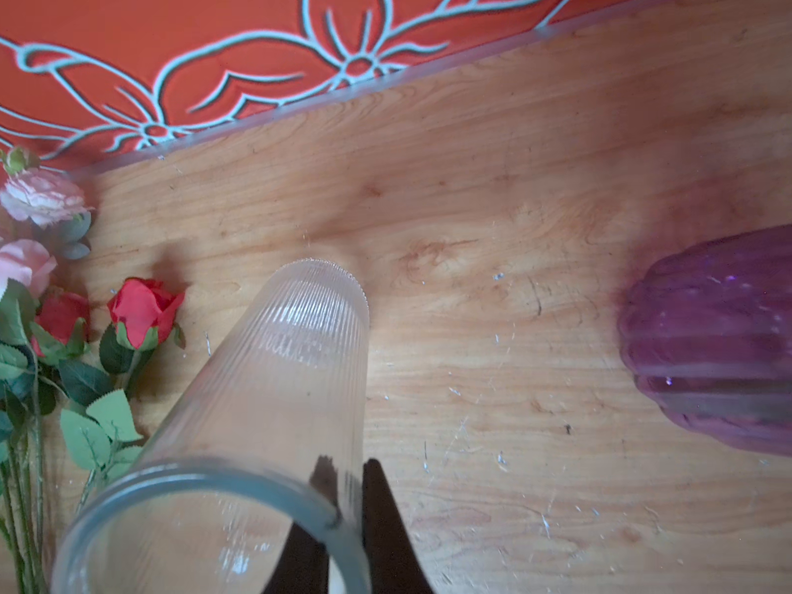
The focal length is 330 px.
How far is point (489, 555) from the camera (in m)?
0.222
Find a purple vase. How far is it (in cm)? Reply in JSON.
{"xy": [731, 334], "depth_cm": 13.8}
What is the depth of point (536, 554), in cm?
21.5
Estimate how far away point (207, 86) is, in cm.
31.8
